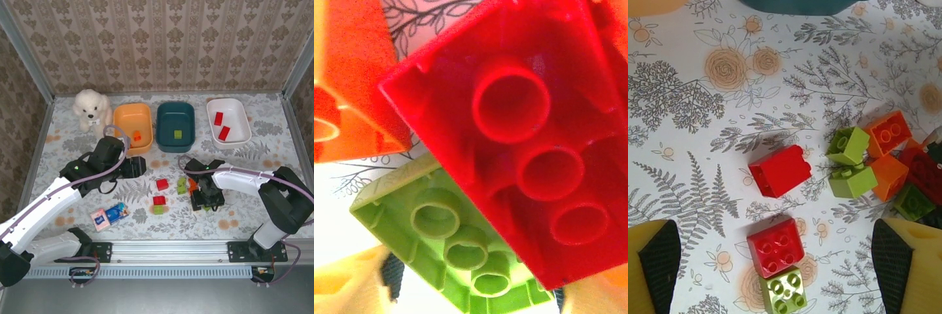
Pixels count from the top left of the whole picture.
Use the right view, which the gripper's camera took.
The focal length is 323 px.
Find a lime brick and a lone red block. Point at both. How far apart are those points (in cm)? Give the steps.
Lime brick: at (783, 291), depth ≈ 26.2 cm
Lone red block: at (780, 169), depth ≈ 26.8 cm
Gap in the image plane ≈ 9.9 cm
Depth gap = 26.8 - 26.2 = 0.6 cm
Straight-line distance = √(gap in the image plane² + depth gap²) = √(9.9² + 0.6²) = 9.9 cm
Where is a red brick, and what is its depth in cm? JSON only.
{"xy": [778, 245], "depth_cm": 26.9}
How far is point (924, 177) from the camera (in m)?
0.344
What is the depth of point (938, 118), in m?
0.395
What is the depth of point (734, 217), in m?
0.278
